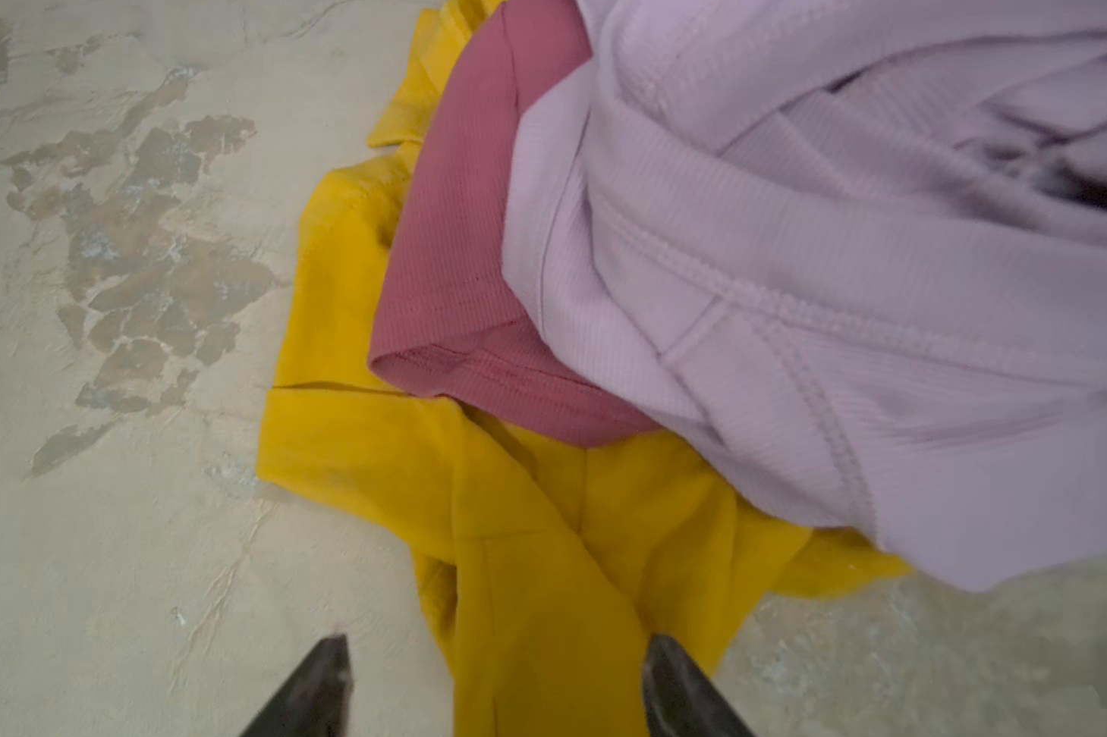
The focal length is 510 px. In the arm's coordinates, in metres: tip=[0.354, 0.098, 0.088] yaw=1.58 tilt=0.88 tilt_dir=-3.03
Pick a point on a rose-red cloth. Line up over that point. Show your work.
Rose-red cloth: at (460, 249)
Where the gripper would land: (509, 658)
Gap right in the picture ≈ -0.012 m
Gap up in the picture ≈ 0.111 m
Picture right, in the arm's axes = (cos(yaw), sin(yaw)) = (cos(1.58), sin(1.58)) = (-0.009, 1.000)
Picture up, in the arm's axes = (-sin(yaw), cos(yaw)) = (-1.000, -0.009)
Move = gap right × picture right + gap up × picture up = -0.012 × (-0.009, 1.000) + 0.111 × (-1.000, -0.009) = (-0.111, -0.013) m
Target = tip + move = (0.354, 0.098) + (-0.111, -0.013) = (0.243, 0.085) m
Length of the move = √((-0.111)² + (-0.013)²) = 0.112 m
Lined up before moving (within 0.02 m)? 0.112 ≥ 0.02, so no
